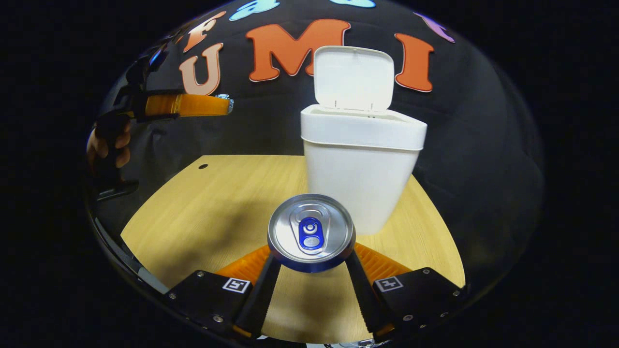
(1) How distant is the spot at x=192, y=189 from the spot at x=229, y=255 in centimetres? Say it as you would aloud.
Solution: thirty-five centimetres
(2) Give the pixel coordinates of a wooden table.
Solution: x=203, y=212
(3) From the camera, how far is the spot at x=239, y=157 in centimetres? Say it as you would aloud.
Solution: sixty-six centimetres
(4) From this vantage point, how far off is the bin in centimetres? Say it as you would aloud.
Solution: twenty centimetres
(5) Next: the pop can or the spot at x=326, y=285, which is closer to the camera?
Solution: the pop can
